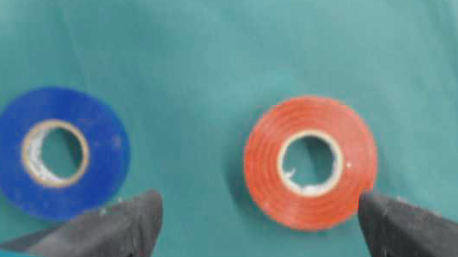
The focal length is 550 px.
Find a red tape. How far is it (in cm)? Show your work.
Position in the image: (320, 206)
Endpoints: (310, 96), (310, 230)
Size in pixels = 230 - 96 = 134 px
Real size ≈ 7.6 cm
Depth = focal length · real size / size in pixels = 550 · 7.6 / 134 = 31.2 cm
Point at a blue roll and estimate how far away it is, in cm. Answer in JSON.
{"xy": [50, 196], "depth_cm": 31.3}
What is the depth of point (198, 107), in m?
0.326
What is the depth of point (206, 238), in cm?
33.1
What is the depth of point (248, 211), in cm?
33.0
